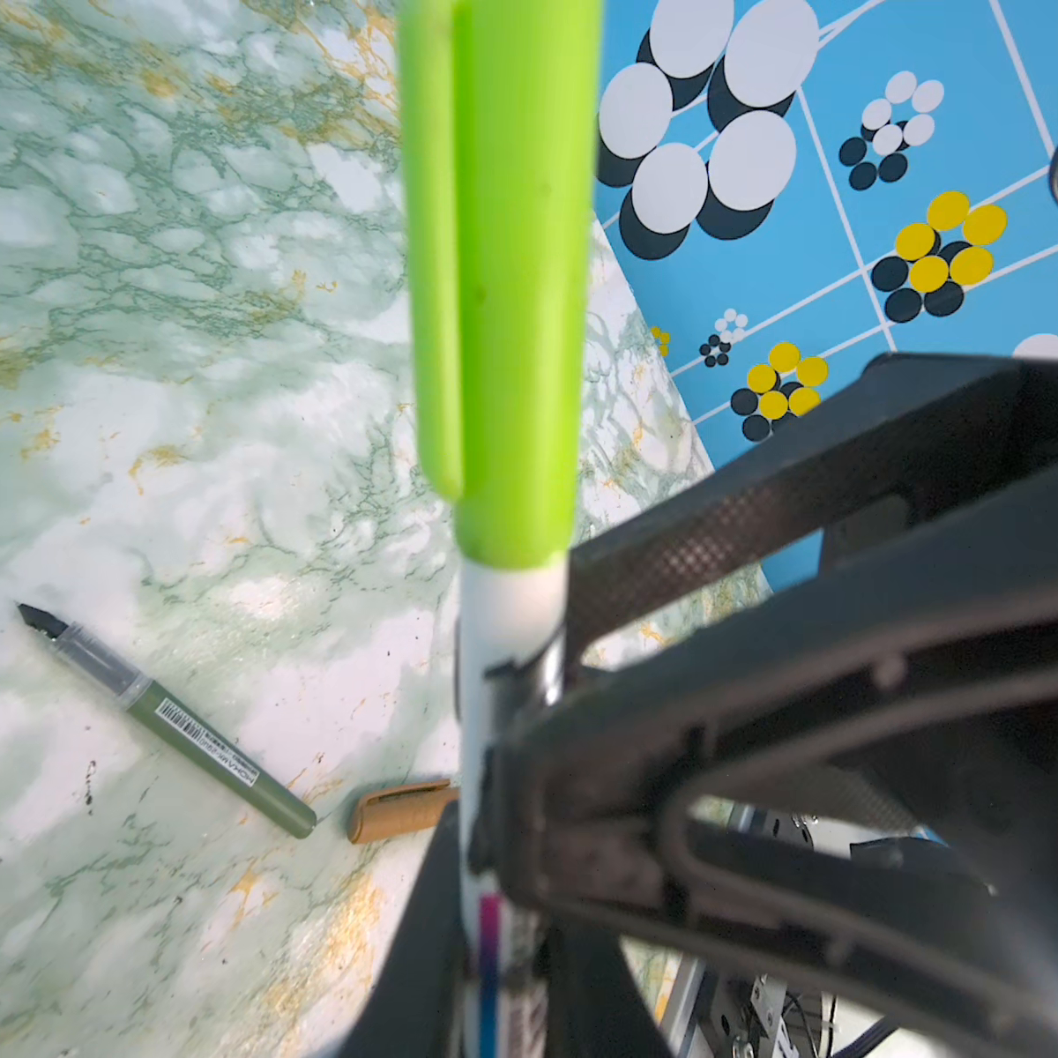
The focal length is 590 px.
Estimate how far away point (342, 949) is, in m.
0.225
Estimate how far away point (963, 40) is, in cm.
45.3
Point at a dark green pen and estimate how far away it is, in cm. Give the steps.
Position in the image: (150, 703)
Opposite edges: (27, 605), (310, 832)
Span in pixels = √((310 − 27)² + (832 − 605)²) = 363 px
Actual span ≈ 12.1 cm
Distance from the camera = focal length × actual span / span in pixels = 590 × 12.1 / 363 = 19.7 cm
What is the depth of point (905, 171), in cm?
49.7
